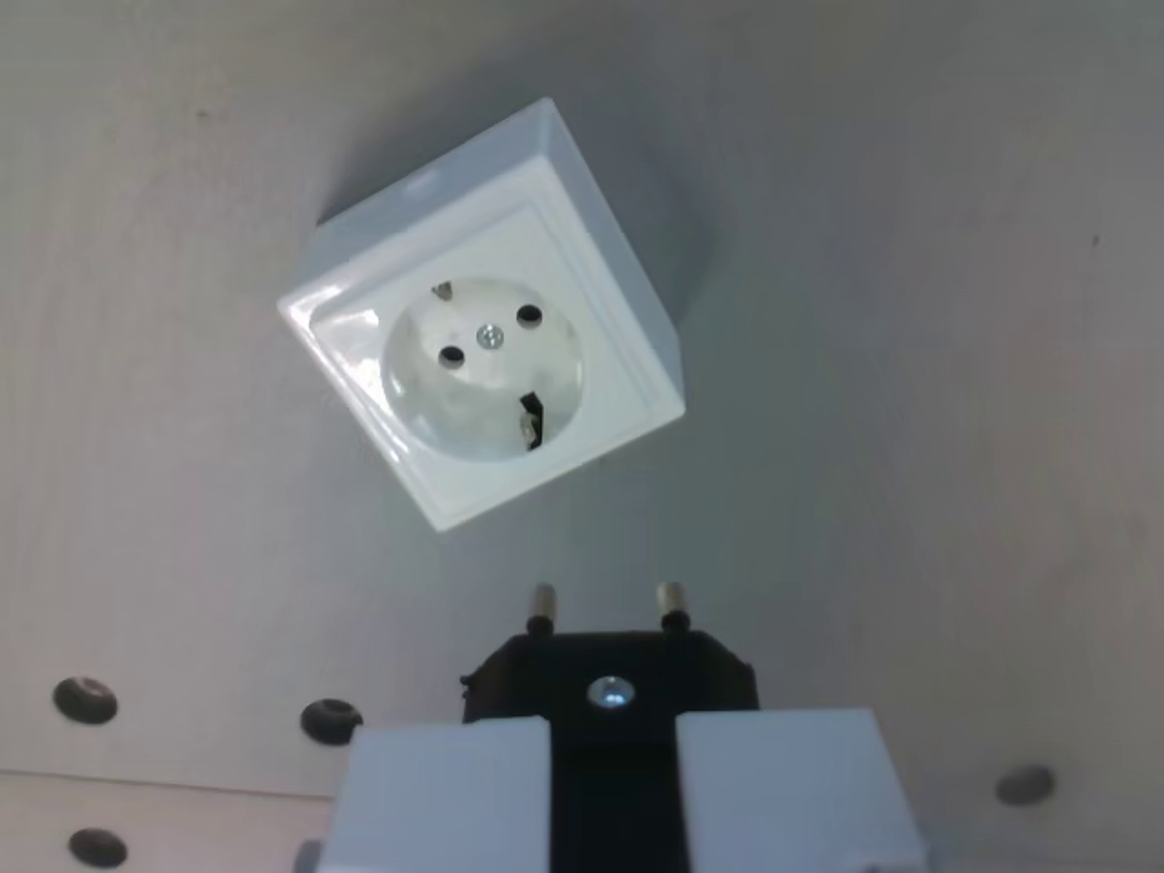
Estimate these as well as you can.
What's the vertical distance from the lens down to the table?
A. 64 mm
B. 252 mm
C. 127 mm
B
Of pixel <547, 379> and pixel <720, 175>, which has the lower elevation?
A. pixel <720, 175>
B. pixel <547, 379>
A
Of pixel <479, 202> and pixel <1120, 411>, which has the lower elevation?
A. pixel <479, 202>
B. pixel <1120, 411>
B
